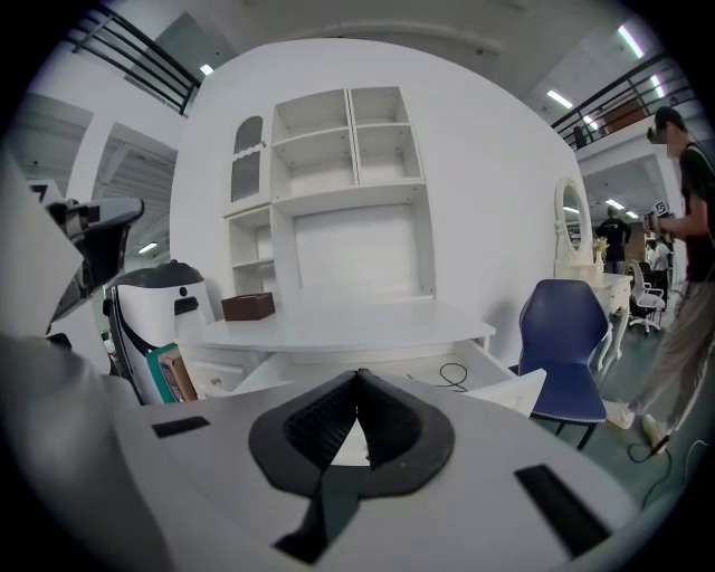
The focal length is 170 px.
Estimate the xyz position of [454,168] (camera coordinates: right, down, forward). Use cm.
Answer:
(56.3, -69.9, 79.6)

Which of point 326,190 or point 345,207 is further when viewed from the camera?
point 345,207

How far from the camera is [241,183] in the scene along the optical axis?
0.66 metres

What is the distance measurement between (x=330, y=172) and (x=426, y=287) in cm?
83.5

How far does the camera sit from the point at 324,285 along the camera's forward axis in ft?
3.10

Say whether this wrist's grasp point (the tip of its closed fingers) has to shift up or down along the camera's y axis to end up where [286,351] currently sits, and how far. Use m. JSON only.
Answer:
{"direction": "down", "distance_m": 0.100}

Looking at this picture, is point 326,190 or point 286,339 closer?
point 286,339

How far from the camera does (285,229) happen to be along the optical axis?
795 mm

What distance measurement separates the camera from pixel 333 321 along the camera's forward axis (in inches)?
21.11

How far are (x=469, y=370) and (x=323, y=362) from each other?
43.2 cm

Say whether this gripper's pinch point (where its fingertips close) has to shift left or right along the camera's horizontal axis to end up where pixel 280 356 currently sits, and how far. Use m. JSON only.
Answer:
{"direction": "left", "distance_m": 0.221}

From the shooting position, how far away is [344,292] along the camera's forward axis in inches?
37.10

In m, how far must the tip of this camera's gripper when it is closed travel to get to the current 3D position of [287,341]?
0.34

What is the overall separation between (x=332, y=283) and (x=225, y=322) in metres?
0.57

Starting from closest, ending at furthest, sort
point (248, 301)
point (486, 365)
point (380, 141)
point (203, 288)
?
point (486, 365) → point (248, 301) → point (380, 141) → point (203, 288)

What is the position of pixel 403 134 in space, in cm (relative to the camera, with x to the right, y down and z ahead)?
(22.0, -74.3, 64.5)

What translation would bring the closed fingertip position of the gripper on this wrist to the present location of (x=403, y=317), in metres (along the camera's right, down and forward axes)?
(0.145, 0.044, 0.395)

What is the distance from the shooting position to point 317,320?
1.842 ft

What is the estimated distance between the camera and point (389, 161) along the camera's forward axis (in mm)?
826

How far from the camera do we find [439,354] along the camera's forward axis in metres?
0.48

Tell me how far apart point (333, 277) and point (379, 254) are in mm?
286

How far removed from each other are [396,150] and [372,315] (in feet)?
2.94

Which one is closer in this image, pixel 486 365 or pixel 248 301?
pixel 486 365

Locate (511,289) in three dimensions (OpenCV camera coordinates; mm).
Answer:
(1003, 23, 887)

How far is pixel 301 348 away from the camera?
14.13 inches

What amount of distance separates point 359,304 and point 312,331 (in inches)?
12.81

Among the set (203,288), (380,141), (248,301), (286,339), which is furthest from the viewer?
(203,288)
